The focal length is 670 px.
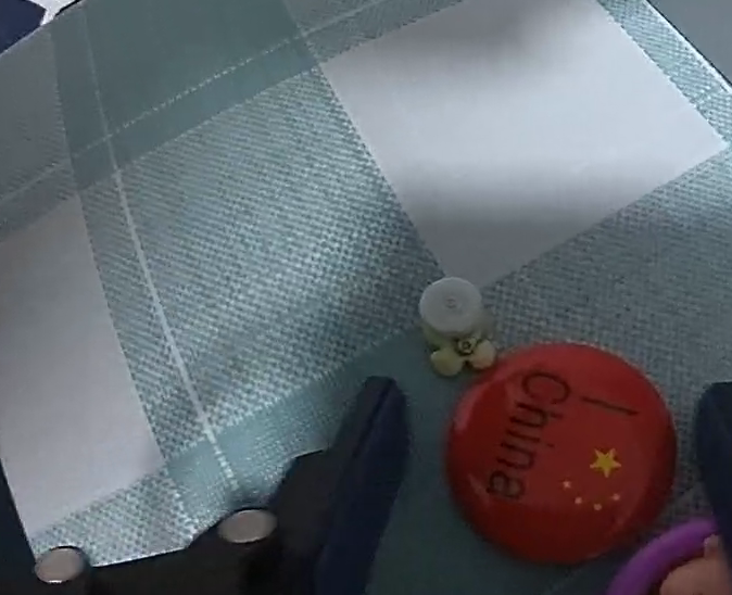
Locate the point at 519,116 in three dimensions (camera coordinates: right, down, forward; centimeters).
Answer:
(3.5, -4.2, 14.9)

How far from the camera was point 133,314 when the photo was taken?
14.7 centimetres

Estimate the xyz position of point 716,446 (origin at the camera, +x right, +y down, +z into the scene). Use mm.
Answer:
(53, 25, 92)

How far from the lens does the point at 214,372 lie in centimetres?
13.9

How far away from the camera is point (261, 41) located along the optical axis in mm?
171

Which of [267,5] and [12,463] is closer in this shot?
[12,463]

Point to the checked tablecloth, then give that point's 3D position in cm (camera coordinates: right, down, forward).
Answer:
(232, 163), at (-3.3, -3.1, 15.7)

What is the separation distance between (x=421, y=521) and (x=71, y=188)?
0.392 ft

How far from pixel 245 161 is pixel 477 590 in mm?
106

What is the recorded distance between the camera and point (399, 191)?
0.147 meters

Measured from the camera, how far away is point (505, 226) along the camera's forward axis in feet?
0.458

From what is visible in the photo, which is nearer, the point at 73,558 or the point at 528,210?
the point at 73,558

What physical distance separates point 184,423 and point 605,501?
84 millimetres

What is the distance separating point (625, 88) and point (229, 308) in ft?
0.347

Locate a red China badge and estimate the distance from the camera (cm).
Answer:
(559,453), 11.3 cm

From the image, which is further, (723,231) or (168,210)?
(168,210)

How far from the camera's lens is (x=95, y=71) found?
17.9cm

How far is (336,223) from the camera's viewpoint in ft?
0.481

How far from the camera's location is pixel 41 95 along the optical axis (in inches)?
7.11
